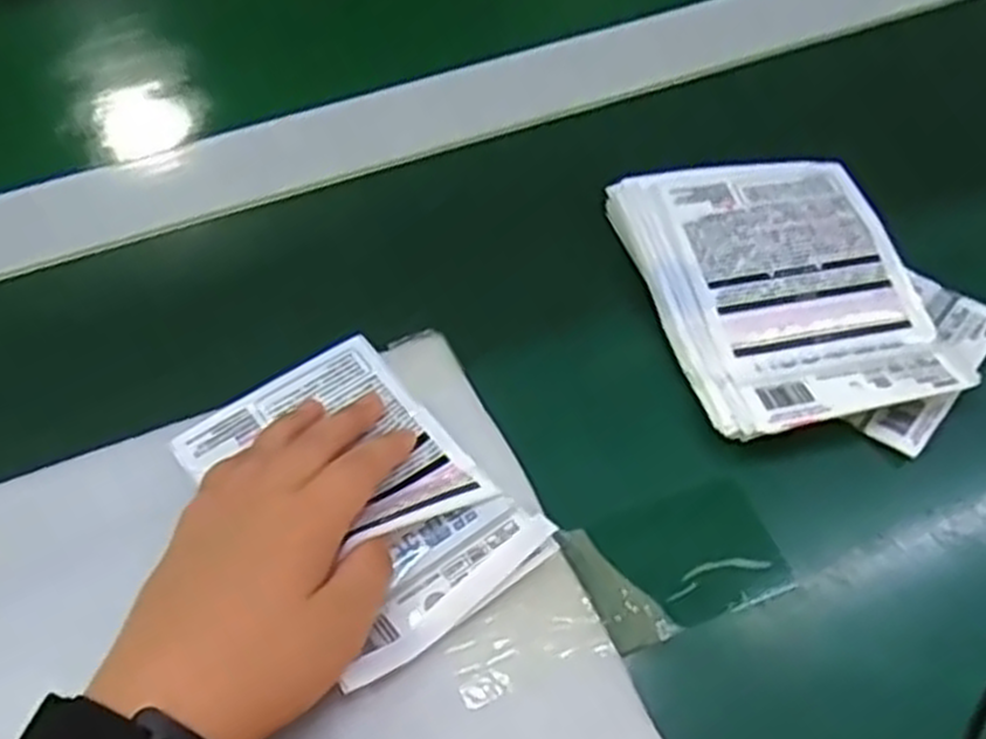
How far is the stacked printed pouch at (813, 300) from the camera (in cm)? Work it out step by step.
Edge pixels: (606, 191), (975, 383)
Actual size ~ 19.6 cm
Apparent size = sqrt((975 - 606)**2 + (383 - 191)**2) = 416 px
Focal length ~ 910 px
Depth = focal length * actual size / apparent size = 910 * 19.6 / 416 = 42.9 cm
